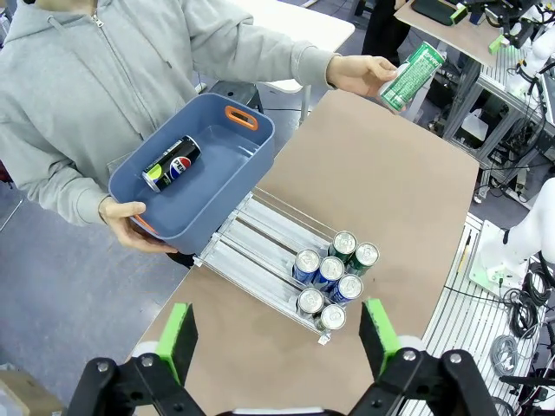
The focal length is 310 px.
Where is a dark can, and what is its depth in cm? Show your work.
Pixel: (184, 152)
Edge pixels: (163, 153), (181, 174)
Size in pixels = √((181 − 163)² + (174 − 153)²) = 28 px
Actual size ≈ 5.1 cm
Depth = focal length × actual size / size in pixels = 310 × 5.1 / 28 = 56.5 cm
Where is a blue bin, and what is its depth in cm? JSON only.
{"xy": [234, 134], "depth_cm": 63.7}
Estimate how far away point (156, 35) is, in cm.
50.6
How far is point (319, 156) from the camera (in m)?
0.915
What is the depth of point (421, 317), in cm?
71.5
